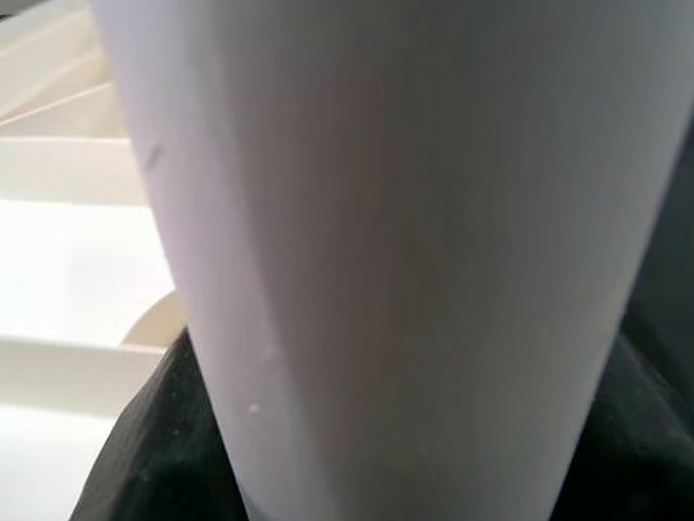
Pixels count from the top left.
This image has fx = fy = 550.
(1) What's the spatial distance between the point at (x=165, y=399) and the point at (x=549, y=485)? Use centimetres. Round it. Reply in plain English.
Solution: Measured point to point, the point at (x=165, y=399) and the point at (x=549, y=485) are 4 cm apart.
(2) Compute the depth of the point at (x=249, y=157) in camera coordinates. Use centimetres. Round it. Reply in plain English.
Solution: The image puts the point at (x=249, y=157) at a depth of 5 cm.
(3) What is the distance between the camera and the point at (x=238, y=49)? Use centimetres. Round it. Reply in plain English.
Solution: Relative to the camera, the point at (x=238, y=49) sits at a depth of 4 cm.
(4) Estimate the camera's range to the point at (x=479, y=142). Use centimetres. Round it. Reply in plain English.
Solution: Judging by eye, the point at (x=479, y=142) is 5 cm from the camera.
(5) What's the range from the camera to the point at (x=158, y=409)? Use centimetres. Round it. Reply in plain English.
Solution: The range from the camera to the point at (x=158, y=409) is 6 cm.
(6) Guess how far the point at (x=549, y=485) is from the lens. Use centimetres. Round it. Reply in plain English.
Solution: The estimated depth of the point at (x=549, y=485) from the camera is 6 cm.
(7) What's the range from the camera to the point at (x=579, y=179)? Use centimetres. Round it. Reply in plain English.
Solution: Looking through the camera, the point at (x=579, y=179) is about 5 cm away.
